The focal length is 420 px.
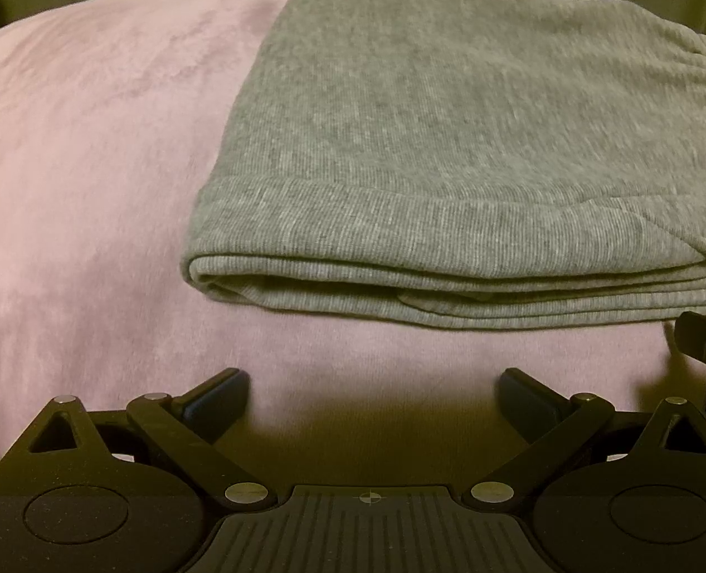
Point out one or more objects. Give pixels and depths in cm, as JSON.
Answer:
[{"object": "purple blanket", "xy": [61, 182], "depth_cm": 21.5}]

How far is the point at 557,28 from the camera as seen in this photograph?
22.0 cm

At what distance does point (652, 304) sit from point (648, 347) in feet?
0.077

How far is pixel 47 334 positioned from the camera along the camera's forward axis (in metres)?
0.167

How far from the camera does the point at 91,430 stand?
76 mm

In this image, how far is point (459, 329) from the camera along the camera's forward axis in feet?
0.580

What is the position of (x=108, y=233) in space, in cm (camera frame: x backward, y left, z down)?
(-19.6, 13.1, -2.8)

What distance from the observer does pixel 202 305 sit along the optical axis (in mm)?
178

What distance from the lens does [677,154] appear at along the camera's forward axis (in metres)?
0.174

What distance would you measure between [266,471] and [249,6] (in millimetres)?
379

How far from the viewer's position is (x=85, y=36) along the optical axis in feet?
1.056

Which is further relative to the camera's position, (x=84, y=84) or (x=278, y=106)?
(x=84, y=84)

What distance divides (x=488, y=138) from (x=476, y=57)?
60 millimetres

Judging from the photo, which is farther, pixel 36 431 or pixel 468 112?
pixel 468 112

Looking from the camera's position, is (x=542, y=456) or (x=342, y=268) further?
(x=342, y=268)

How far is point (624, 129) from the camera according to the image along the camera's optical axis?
193 mm

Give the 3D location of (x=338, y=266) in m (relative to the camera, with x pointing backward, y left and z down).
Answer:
(-0.146, 0.005, -0.007)

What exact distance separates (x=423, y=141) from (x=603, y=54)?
0.541ft
